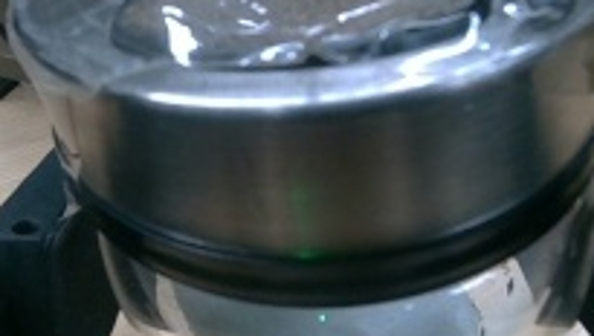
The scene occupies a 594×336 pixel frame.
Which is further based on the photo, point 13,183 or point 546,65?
point 13,183

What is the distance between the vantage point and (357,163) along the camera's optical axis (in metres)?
0.055

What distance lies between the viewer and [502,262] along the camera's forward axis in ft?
0.216

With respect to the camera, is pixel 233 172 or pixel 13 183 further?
pixel 13 183

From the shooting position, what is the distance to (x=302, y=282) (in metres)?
0.061

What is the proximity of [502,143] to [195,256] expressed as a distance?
31 millimetres

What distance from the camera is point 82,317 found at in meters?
0.078

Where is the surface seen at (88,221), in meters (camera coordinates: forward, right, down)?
(0.077, -0.026, 0.007)

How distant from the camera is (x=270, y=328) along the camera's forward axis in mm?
65

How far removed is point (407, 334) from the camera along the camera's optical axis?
0.066 meters

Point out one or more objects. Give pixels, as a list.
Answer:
- glass jar (317,210)
- steel lid (305,36)

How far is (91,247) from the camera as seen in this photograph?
0.079 meters

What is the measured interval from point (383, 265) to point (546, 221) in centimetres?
1.9

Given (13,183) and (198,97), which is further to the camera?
(13,183)

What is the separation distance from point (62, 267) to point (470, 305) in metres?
0.045

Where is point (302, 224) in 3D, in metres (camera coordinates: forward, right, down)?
(0.058, 0.000, 0.005)

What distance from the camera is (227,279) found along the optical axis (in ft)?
0.207
